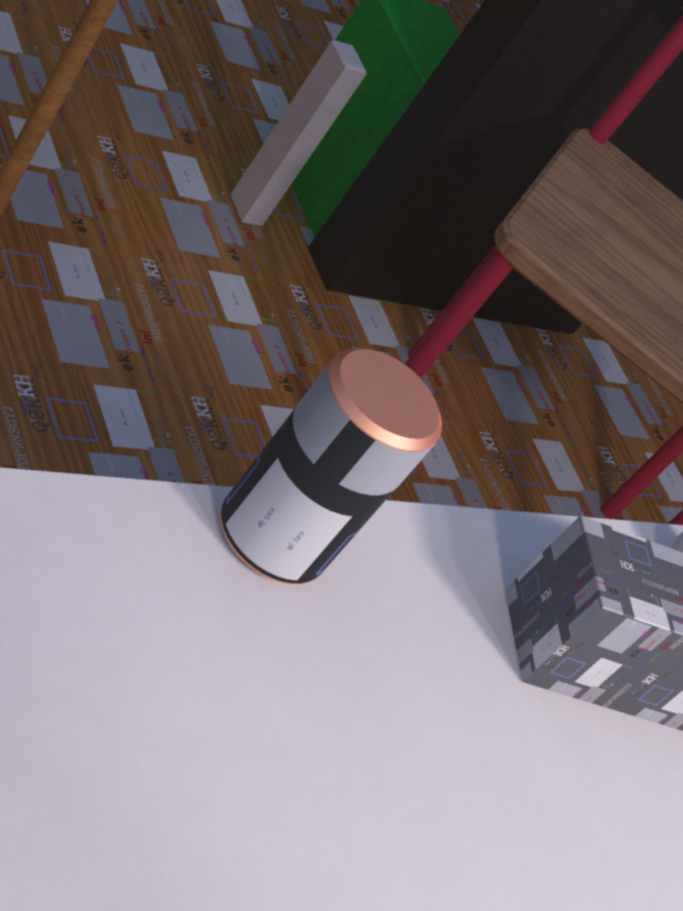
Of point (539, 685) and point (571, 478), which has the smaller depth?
point (539, 685)

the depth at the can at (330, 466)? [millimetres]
approx. 789mm

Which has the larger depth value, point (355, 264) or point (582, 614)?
point (355, 264)

